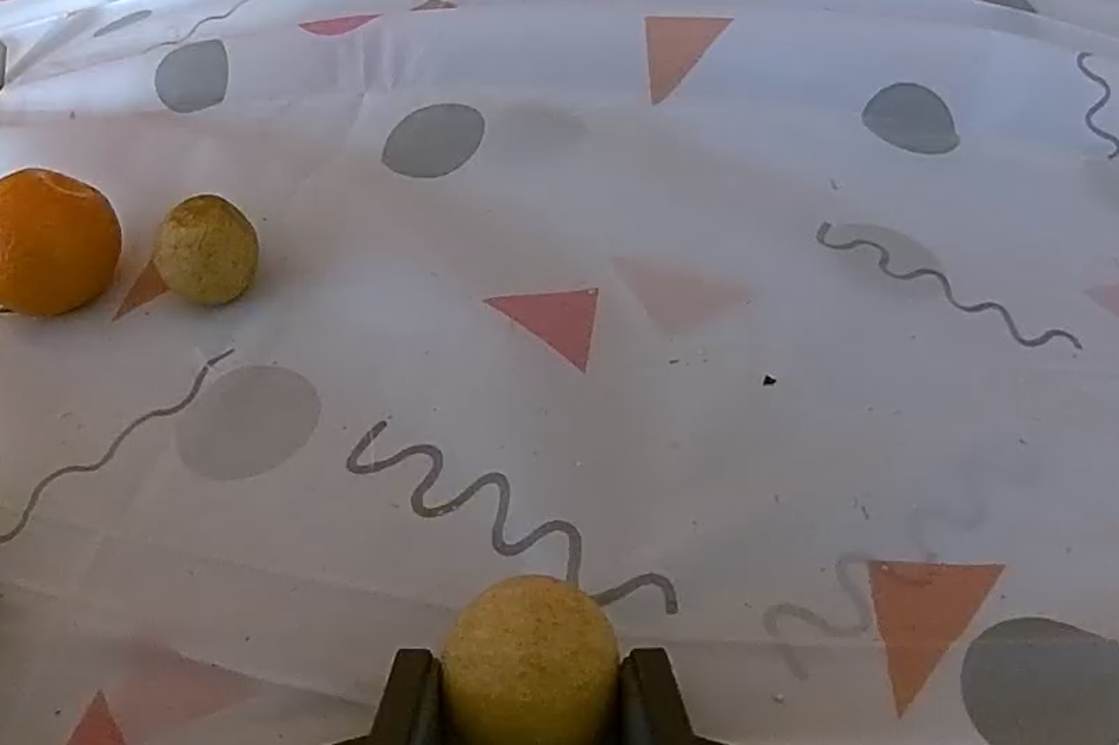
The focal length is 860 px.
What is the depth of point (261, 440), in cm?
16.2
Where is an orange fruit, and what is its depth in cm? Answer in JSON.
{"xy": [46, 230], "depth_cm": 17.6}
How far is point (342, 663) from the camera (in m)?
0.13
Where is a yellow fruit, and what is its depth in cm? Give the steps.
Pixel: (528, 659)
Endpoints: (444, 680), (616, 680)
Apparent size = 616 - 444 = 172 px
Physical size ≈ 2.3 cm
Depth = focal length * physical size / apparent size = 860 * 2.3 / 172 = 11.5 cm
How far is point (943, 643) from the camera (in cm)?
12.3
